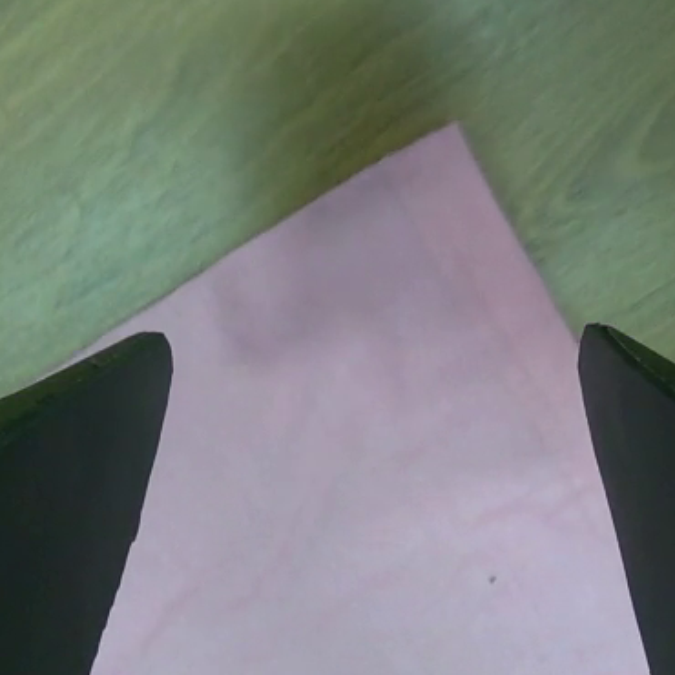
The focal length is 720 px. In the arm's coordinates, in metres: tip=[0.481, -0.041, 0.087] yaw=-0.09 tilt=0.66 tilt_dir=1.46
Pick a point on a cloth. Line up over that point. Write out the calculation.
Cloth: at (376, 511)
Where the gripper would land: (375, 281)
Gap right in the image ≈ 0.000 m
Gap up in the image ≈ -0.075 m
Image right, in the arm's axes = (cos(yaw), sin(yaw)) = (cos(-0.09), sin(-0.09)) = (0.996, -0.090)
Image up, in the arm's axes = (-sin(yaw), cos(yaw)) = (0.090, 0.996)
Move = gap right × image right + gap up × image up = 0.000 × (0.996, -0.090) + (-0.075) × (0.090, 0.996) = (-0.007, -0.075) m
Goal = tip + move = (0.481, -0.041) + (-0.007, -0.075) = (0.474, -0.116) m
Length of the move = √((-0.007)² + (-0.075)²) = 0.075 m
Lined up already (within 0.02 m)? 0.075 ≥ 0.02, so no
